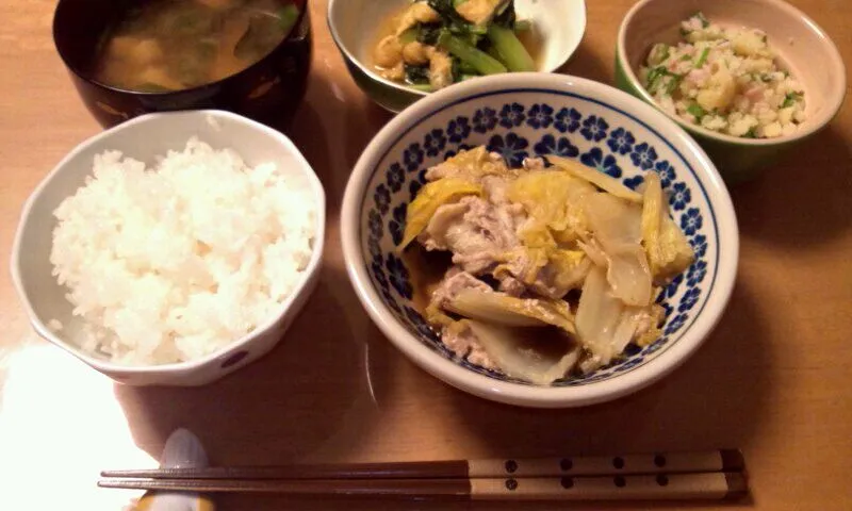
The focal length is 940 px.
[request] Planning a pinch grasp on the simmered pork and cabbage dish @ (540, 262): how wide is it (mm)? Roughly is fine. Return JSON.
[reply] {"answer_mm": 104}
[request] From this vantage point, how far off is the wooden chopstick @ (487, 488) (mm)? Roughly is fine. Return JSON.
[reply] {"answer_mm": 328}
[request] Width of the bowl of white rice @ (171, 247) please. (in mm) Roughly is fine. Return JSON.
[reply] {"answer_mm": 120}
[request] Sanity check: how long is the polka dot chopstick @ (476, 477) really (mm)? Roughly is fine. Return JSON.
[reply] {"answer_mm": 227}
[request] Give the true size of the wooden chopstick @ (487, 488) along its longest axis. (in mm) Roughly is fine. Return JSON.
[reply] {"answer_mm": 224}
